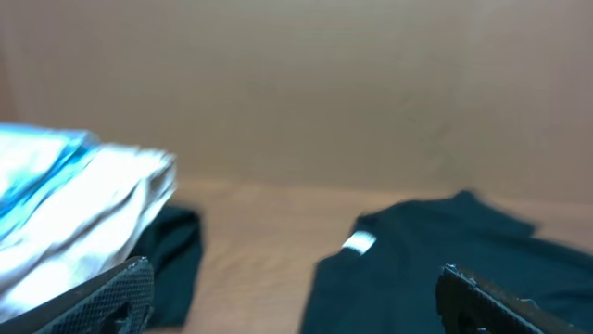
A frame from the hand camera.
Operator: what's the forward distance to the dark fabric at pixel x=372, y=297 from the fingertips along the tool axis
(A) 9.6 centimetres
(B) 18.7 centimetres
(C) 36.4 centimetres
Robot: (B)
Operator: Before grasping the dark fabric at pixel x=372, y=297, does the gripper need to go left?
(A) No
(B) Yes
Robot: (A)
